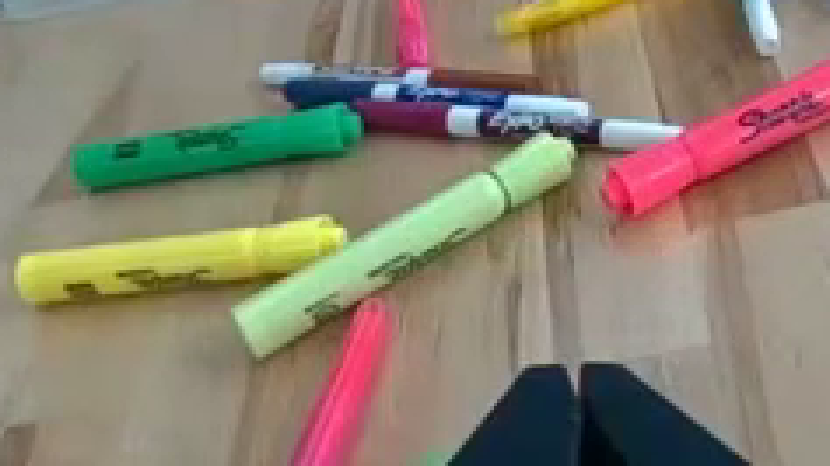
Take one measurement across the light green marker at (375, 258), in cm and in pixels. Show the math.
True size: about 12.3 cm
Endpoints: (242, 335), (574, 145)
Size in pixels = sqrt((574 - 242)^2 + (335 - 145)^2) = 383 px
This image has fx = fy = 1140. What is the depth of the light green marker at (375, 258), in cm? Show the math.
Distance from the camera = focal length * true size / size in pixels = 1140 * 12.3 / 383 = 36.6 cm
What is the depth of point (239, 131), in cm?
43.4
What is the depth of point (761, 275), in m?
0.32
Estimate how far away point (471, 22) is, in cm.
48.7
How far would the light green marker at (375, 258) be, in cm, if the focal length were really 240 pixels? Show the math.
Distance from the camera = focal length * true size / size in pixels = 240 * 12.3 / 383 = 7.7 cm
